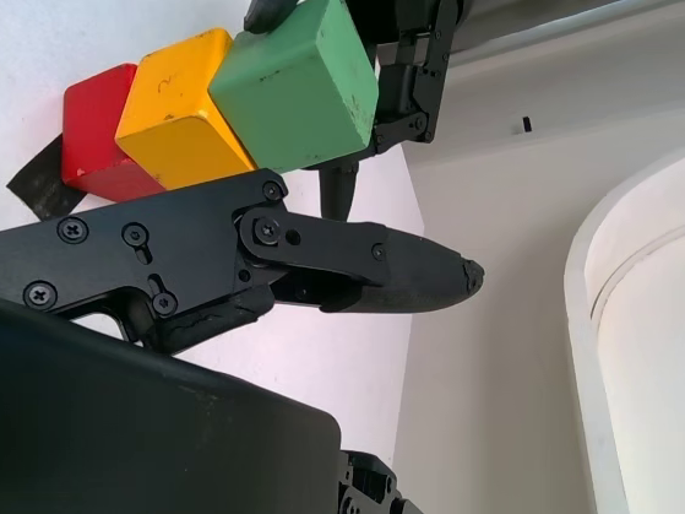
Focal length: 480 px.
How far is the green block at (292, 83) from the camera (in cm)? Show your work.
Actual size ≈ 5.1 cm
Edges: (271, 33), (325, 159)
Apparent size = √((325 - 271)² + (159 - 33)²) = 137 px
Distance from the camera = focal length × actual size / apparent size = 480 × 5.1 / 137 = 17.9 cm
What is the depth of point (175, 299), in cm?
8.1
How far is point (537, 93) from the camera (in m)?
1.49
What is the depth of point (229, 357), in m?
0.35
